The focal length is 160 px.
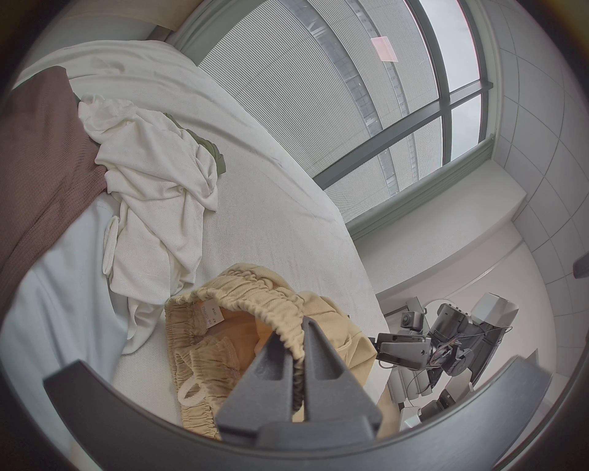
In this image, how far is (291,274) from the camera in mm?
340

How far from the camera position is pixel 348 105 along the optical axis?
0.989 metres

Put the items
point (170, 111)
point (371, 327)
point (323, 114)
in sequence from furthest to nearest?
point (323, 114) → point (371, 327) → point (170, 111)

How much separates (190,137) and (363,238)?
7.091 ft

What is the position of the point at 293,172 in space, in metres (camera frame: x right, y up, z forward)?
(-0.005, 0.351, 0.836)

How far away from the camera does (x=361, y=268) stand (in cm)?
110.8

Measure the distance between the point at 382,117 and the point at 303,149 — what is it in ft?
2.556

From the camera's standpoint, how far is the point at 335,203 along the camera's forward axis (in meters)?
1.687

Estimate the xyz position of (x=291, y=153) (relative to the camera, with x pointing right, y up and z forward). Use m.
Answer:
(-0.026, 0.692, 1.243)

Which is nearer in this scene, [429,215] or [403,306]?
[429,215]

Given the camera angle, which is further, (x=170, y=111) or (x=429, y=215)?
(x=429, y=215)

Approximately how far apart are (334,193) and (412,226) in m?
1.169

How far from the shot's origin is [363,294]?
30.47 inches

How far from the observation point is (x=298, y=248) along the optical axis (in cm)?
43.0

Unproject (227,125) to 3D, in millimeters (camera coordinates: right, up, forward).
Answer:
(-219, 359, 427)

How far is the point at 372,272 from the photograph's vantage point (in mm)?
1897

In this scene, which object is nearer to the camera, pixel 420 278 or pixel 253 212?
pixel 253 212

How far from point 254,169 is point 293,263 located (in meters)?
0.297

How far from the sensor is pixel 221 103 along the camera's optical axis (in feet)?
1.616

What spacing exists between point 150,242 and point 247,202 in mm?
241

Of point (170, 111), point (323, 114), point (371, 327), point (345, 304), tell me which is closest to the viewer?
point (170, 111)

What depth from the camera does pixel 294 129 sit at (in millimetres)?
1078

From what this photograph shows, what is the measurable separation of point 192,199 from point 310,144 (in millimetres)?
1296
